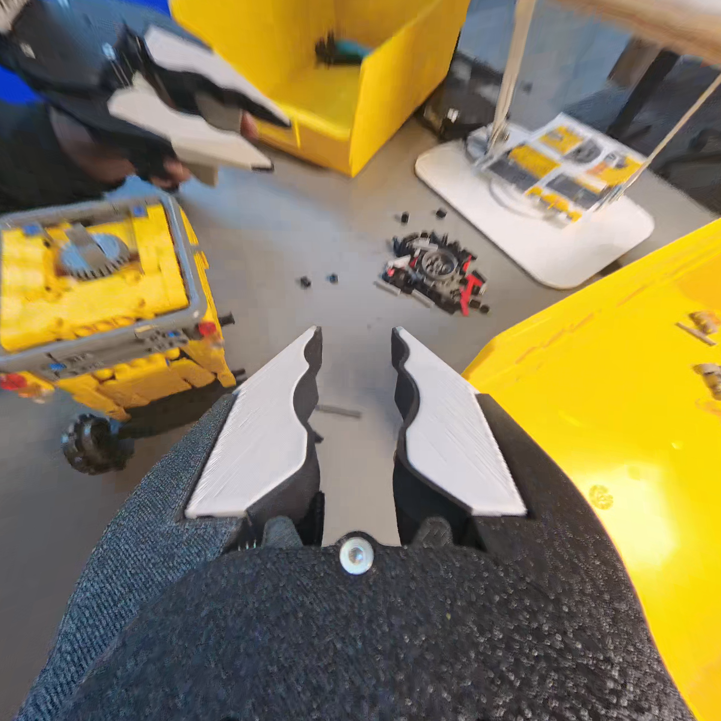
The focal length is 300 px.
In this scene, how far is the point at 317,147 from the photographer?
0.315 m

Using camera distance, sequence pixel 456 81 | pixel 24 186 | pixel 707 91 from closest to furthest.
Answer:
pixel 707 91 < pixel 24 186 < pixel 456 81

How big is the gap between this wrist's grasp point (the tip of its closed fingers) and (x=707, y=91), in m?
0.282

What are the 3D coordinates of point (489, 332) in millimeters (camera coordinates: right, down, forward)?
(111, -24, 261)

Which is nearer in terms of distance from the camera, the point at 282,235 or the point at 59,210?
the point at 59,210

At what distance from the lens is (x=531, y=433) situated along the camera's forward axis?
0.729 feet

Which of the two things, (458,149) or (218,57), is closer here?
(218,57)

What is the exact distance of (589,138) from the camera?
15.06 inches

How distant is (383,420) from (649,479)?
18.8 cm

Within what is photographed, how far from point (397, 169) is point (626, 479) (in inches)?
14.22

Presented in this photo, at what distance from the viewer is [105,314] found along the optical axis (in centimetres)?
13.5

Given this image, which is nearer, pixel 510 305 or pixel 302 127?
pixel 510 305

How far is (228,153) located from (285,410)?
0.214 meters

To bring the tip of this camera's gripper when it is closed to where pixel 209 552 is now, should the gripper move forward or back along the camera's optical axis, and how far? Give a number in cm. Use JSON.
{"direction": "back", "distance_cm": 9.7}

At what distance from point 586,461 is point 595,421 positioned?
33 millimetres

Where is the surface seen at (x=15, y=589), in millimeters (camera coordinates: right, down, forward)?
(-202, 134, 177)

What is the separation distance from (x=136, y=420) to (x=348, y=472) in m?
0.142

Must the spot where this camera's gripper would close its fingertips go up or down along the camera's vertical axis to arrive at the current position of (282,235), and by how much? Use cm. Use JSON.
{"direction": "up", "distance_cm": 11.0}

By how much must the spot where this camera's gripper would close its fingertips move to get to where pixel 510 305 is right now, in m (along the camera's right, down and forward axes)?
(0.136, -0.036, 0.121)

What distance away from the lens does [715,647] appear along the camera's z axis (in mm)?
173

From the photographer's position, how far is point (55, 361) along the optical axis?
129mm

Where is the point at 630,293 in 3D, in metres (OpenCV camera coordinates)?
(0.174, -0.043, 0.195)

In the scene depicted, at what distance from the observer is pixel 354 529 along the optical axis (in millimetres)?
196

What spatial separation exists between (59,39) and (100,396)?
0.226 m

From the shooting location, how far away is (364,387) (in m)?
0.237

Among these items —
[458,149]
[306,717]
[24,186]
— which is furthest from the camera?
[458,149]

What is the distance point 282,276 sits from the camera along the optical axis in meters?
0.281
